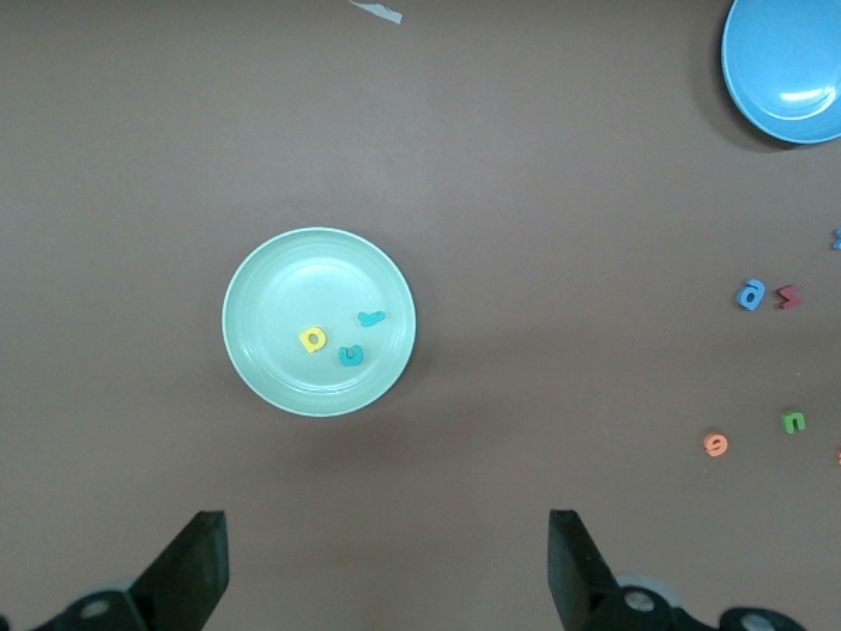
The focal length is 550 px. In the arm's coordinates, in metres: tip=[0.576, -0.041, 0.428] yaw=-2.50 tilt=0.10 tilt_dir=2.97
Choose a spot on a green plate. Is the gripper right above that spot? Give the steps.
Green plate: pixel (312, 278)
Going straight down, the gripper lands at: (388, 312)
Offset right in the picture ≈ -0.080 m
Offset up in the picture ≈ 0.038 m
Picture right, in the arm's axes = (cos(yaw), sin(yaw)) = (cos(-2.50), sin(-2.50)) = (-0.801, -0.598)
Picture up, in the arm's axes = (-sin(yaw), cos(yaw)) = (0.598, -0.801)
Move = offset right · picture right + offset up · picture up = -0.080 · (-0.801, -0.598) + 0.038 · (0.598, -0.801) = (0.087, 0.017) m
Goal = tip + move = (0.576, -0.041) + (0.087, 0.017) = (0.663, -0.024) m
Length of the move = √(0.087² + 0.017²) = 0.089 m
Lined up (within 0.02 m)? 0.089 ≥ 0.02, so no
